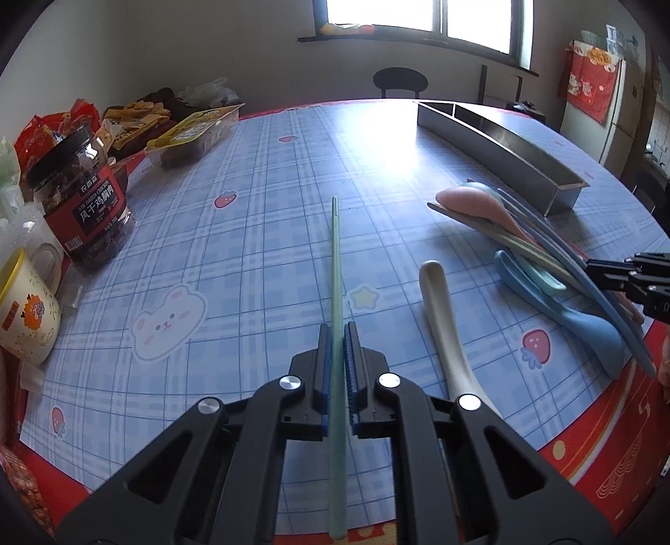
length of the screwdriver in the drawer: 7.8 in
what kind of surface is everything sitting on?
A table with a blue plaid cover that has cartoon prints on it.
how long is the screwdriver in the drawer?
The screwdriver in the drawer is 7.8 in long.
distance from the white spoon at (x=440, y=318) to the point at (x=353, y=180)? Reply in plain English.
My estimate is 16.7 centimetres.
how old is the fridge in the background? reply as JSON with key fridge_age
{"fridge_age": "can't tell from the photo"}
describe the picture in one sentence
A black two-fingered gripper is around a thin pale green stick over a table with spoons, a metal tray, a jar, a mug and some food packages, in a room with a window and a fridge.
